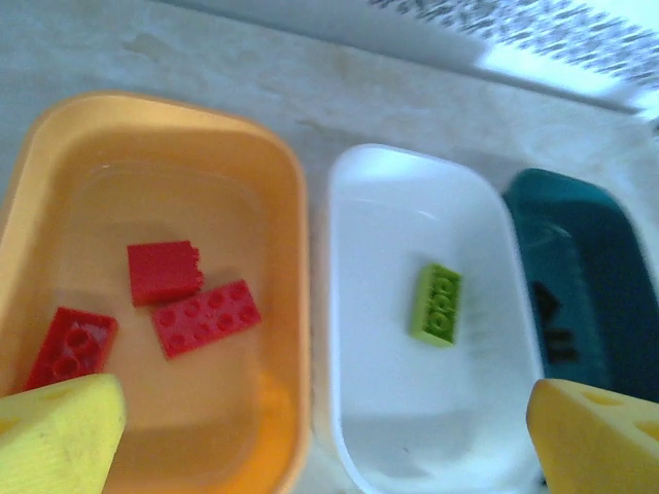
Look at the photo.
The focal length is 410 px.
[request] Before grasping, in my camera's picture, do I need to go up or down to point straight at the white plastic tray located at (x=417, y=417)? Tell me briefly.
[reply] Down, as the camera sees it.
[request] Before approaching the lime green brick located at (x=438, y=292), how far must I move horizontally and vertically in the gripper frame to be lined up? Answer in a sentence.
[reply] It's 94 mm to the right and 108 mm down in the gripper's frame.
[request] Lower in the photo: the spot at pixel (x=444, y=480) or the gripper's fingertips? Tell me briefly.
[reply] In the photo, the spot at pixel (x=444, y=480) appears lower than the gripper's fingertips.
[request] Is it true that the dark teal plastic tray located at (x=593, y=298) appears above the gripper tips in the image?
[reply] Yes.
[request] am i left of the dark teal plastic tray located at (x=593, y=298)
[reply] yes
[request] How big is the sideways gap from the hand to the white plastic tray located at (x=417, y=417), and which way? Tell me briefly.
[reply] That's 71 mm to the right.
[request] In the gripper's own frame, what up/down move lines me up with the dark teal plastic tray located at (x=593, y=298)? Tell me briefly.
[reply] Go 158 mm down.
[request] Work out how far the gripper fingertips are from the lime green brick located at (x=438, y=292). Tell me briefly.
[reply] About 261 mm from the lime green brick located at (x=438, y=292).
